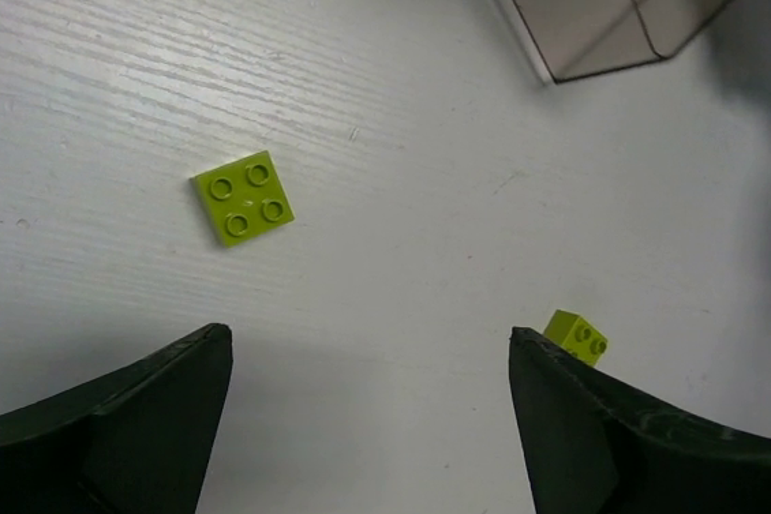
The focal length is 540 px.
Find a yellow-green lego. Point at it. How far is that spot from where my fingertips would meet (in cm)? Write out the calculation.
Where the fingertips would meet: pixel (367, 338), depth ≈ 14.9 cm
Yellow-green lego: pixel (243, 198), depth ≈ 22.0 cm
Ahead = object depth − fingertip depth = 22.0 − 14.9 = 7.1 cm
Right of the fingertips ≈ -5.3 cm
Down from the fingertips ≈ -4.9 cm
Straight-line distance = √(ahead² + right² + down²) = √(7.1² + (-5.3)² + (-4.9)²) = 10.1 cm
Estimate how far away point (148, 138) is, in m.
0.219
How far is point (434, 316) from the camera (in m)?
0.291
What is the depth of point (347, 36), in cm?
24.9
